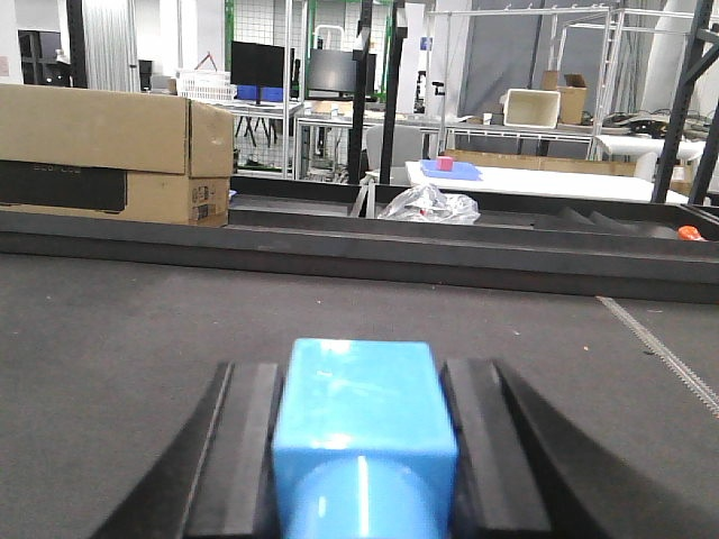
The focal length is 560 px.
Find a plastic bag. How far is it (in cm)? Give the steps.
Position in the image: (422, 202)
Edges: (392, 201), (477, 206)
Apparent span = √((477 - 392)² + (206 - 201)²) = 85 px
Physical span ≈ 25.9 cm
Depth = focal length × physical span / apparent span = 560 × 25.9 / 85 = 170.6 cm
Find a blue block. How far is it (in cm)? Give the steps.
Position in the image: (365, 446)
Edges: (274, 439), (454, 439)
Apparent span = 454 - 274 = 180 px
Physical span ≈ 2.8 cm
Depth = focal length × physical span / apparent span = 560 × 2.8 / 180 = 8.7 cm
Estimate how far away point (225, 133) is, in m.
1.12
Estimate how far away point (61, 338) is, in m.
0.73
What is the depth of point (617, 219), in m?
1.90
